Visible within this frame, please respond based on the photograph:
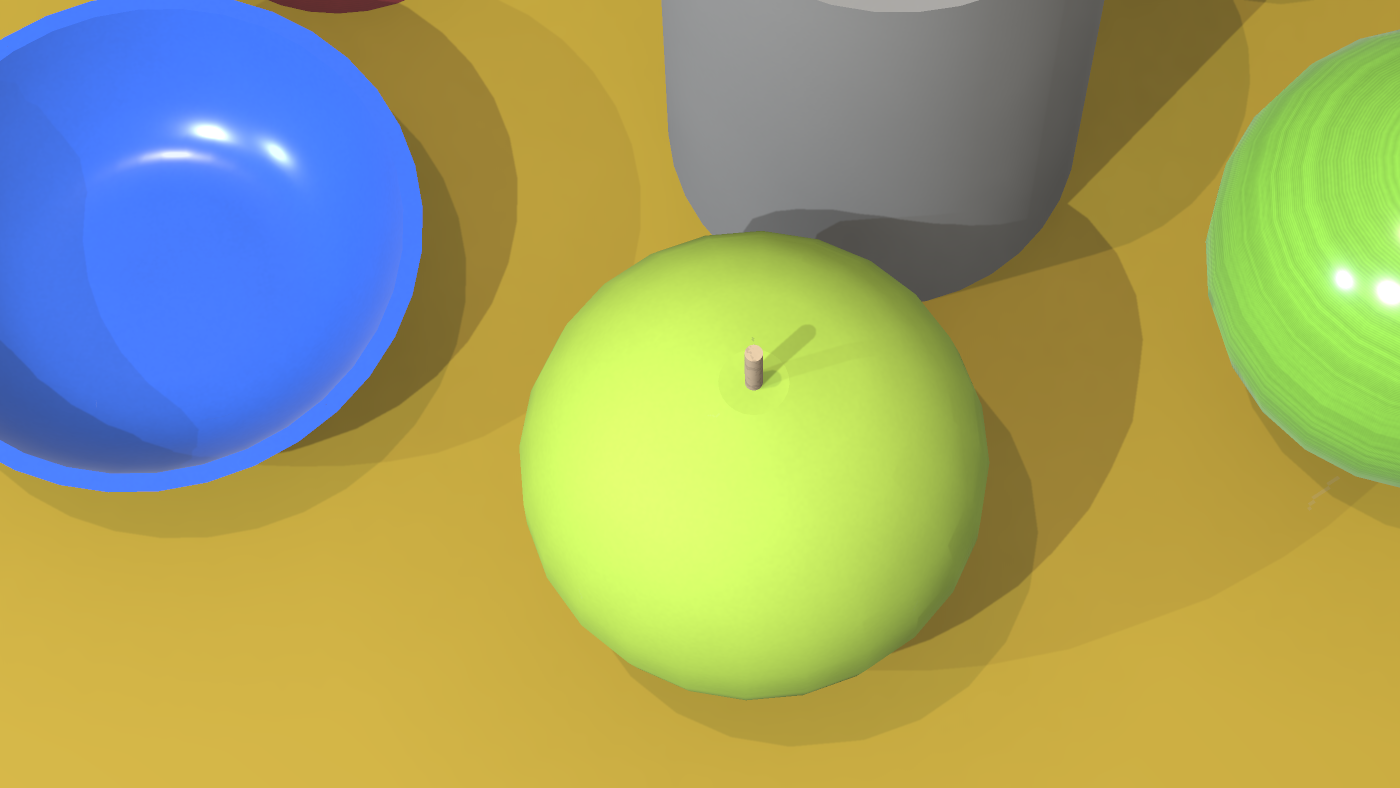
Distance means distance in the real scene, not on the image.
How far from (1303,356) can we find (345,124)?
156mm

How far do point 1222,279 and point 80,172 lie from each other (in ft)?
0.604

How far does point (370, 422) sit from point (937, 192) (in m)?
0.099

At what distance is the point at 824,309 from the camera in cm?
47.4

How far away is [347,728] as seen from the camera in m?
0.515

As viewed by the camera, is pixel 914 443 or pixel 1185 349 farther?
pixel 1185 349

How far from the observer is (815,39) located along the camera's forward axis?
46.2 cm

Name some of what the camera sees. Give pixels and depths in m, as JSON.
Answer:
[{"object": "bowl", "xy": [190, 240], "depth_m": 0.542}]

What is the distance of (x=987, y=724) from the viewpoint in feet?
1.685

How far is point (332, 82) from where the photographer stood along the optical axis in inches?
21.01

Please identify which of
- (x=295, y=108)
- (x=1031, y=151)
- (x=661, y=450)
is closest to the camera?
(x=661, y=450)

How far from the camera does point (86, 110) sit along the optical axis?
54.4 cm

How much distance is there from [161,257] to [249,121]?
0.026 metres

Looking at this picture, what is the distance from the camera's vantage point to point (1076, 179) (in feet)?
1.799

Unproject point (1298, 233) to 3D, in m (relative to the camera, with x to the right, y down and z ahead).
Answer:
(0.086, -0.023, 0.484)

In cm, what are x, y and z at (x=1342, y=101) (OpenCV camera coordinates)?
(9.3, -4.2, 48.8)

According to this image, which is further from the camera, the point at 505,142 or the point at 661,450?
the point at 505,142

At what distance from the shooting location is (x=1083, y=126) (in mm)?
552
